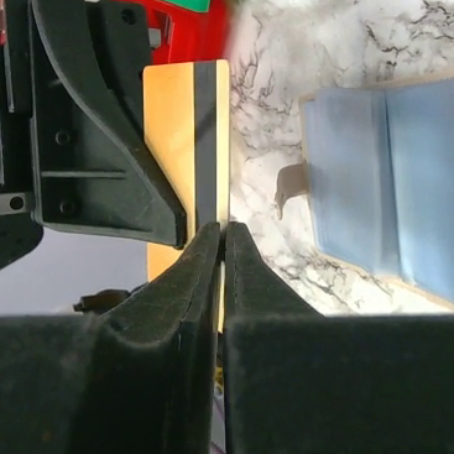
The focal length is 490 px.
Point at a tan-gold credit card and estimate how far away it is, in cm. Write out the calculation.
Location: (186, 95)
Edges: (186, 63), (186, 210)
Apparent span = 210 - 63 = 147 px
Physical span ≈ 4.9 cm
Depth = focal length × physical span / apparent span = 490 × 4.9 / 147 = 16.3 cm
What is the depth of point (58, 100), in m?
0.21
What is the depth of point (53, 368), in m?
0.03
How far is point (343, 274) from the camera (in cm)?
30.1
